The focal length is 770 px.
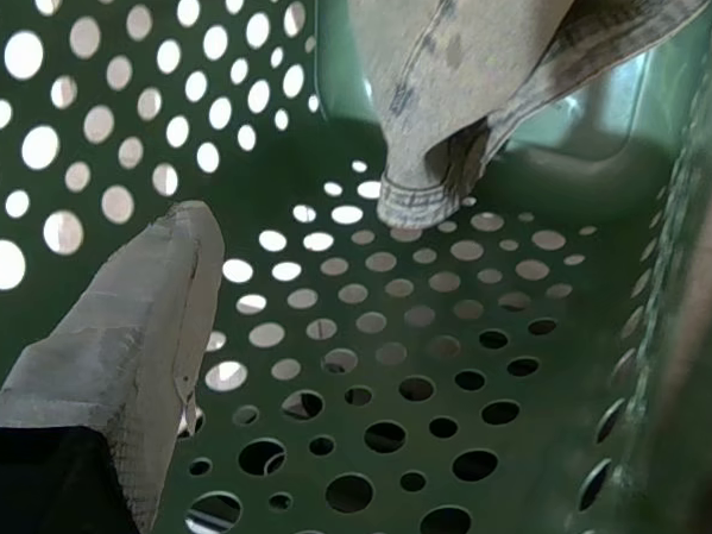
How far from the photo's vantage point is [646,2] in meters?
0.337

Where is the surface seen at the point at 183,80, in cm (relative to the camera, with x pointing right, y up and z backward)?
(-8.3, 9.1, -38.8)

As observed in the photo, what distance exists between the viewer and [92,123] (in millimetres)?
351

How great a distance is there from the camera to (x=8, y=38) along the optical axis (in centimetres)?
30.6

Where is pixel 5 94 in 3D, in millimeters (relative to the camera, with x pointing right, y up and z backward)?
(-134, 66, -313)

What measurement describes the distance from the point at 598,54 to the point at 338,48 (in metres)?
0.177

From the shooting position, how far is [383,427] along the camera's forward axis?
1.060 feet

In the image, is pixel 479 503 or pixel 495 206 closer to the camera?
pixel 479 503

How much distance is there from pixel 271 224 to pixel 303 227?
0.057ft

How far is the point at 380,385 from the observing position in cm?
33.9

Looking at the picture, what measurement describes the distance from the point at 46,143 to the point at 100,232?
0.049 m

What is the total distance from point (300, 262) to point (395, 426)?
0.119 m

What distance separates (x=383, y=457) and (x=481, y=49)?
17.6cm

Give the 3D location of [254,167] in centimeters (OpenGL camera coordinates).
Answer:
(-5.5, 5.6, -44.4)

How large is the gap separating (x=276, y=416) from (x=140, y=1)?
192 mm

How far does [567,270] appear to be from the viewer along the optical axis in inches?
15.60

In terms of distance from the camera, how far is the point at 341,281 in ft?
1.301

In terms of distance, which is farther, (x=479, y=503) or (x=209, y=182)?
(x=209, y=182)

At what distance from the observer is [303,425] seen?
32.0cm

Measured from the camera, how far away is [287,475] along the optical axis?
30.0 centimetres

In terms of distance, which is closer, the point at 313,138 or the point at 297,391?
the point at 297,391
